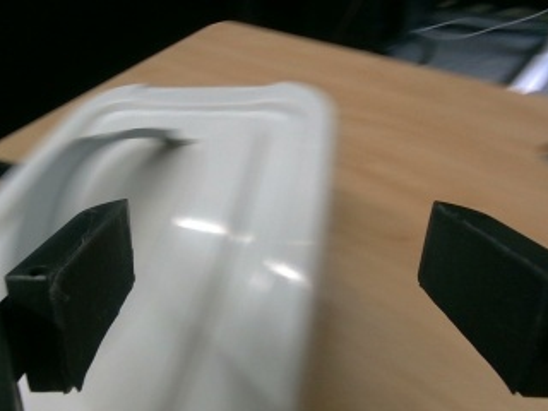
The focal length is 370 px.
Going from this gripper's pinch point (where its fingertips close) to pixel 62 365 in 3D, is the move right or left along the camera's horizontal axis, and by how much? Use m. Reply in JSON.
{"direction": "left", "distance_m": 0.035}

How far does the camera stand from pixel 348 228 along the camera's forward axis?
1.042 ft

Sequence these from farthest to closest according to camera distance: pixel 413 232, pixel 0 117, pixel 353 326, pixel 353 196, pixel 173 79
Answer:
pixel 0 117 → pixel 173 79 → pixel 353 196 → pixel 413 232 → pixel 353 326

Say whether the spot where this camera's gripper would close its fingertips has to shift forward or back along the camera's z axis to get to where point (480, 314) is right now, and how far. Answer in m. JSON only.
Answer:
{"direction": "back", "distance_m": 0.032}

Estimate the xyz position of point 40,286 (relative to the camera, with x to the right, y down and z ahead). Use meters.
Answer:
(-0.039, 0.014, 0.058)

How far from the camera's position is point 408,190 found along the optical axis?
0.340 meters

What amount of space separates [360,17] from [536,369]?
1.587m

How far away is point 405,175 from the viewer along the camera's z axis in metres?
0.354

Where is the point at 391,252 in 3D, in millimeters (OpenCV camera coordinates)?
(90, 37, 299)

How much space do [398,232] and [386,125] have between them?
0.467 feet

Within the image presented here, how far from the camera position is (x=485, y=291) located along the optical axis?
3.12 inches

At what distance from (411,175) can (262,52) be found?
1.042 feet

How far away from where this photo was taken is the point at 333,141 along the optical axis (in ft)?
1.299

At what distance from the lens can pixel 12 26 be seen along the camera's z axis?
54.2cm

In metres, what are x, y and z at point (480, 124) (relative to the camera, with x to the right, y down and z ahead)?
(0.206, -0.082, 0.393)

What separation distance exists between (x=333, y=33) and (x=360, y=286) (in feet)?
4.248

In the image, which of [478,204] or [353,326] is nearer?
[353,326]

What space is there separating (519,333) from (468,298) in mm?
13

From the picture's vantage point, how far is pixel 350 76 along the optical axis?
0.483 m

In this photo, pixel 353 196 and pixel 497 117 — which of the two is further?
pixel 497 117

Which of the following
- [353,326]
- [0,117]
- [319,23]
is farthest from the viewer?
[319,23]

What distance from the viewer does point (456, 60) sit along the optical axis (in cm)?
161.9

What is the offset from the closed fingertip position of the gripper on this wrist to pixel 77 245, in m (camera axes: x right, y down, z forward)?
(-0.036, 0.001, -0.044)

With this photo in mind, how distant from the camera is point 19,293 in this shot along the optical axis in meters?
0.058

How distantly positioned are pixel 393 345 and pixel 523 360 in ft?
0.631

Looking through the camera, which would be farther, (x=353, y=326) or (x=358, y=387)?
(x=353, y=326)

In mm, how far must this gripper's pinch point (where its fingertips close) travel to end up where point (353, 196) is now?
241
